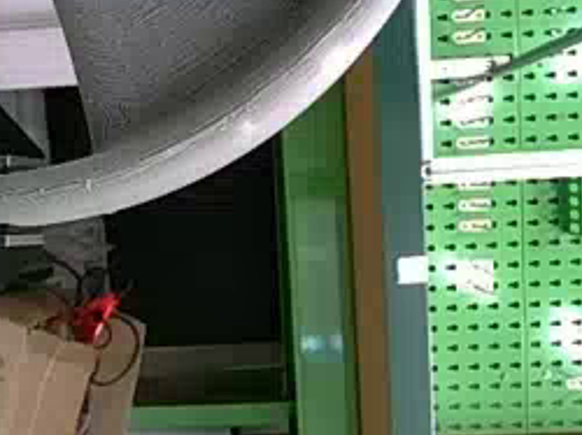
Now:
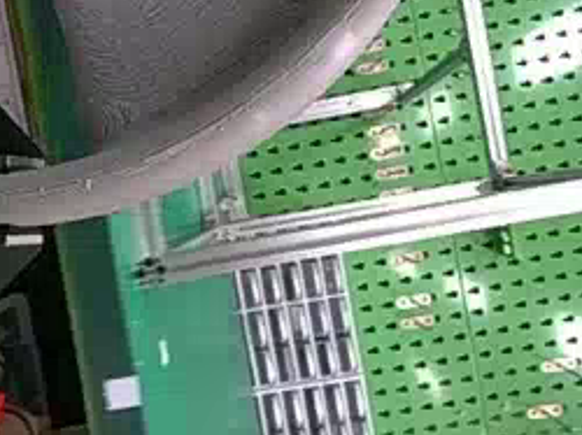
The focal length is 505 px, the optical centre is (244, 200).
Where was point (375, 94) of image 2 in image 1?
[469, 62]
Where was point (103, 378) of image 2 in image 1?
[399, 253]
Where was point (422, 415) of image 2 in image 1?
[468, 373]
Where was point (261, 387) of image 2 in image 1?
hidden
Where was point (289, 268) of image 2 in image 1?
hidden
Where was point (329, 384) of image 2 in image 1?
hidden
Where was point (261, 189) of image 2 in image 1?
hidden
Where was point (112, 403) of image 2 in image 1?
[404, 276]
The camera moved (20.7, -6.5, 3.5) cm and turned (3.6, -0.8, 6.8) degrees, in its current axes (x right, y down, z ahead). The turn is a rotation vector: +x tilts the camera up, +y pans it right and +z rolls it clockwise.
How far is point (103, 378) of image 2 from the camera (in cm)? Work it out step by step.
Match in image 1: (399, 253)
Lens distortion: small
With the camera's turn undone = (399, 253) rotated by (-3.6, 0.8, -6.8) degrees = (415, 266)
Parallax in x = 415 - 103 = 312 px
Pixels from centre = 415 - 244 = 171 px
Depth = (focal length * move right - pixels from centre * move ahead) / parallax = (505 * 20.7 - 171 * 3.5) / 312 = (10453.5 - 598.5) / 312 = 9855 / 312 = 31.6 cm
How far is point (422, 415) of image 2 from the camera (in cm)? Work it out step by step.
Match in image 1: (468, 373)
Lens distortion: small
With the camera's turn undone = (468, 373) rotated by (-3.6, 0.8, -6.8) degrees = (503, 381)
Parallax in x = 503 - 422 = 81 px
Pixels from centre = 503 - 244 = 259 px
Depth = (focal length * move right - pixels from centre * move ahead) / parallax = (505 * 20.7 - 259 * 3.5) / 81 = (10453.5 - 906.5) / 81 = 9547 / 81 = 117.9 cm
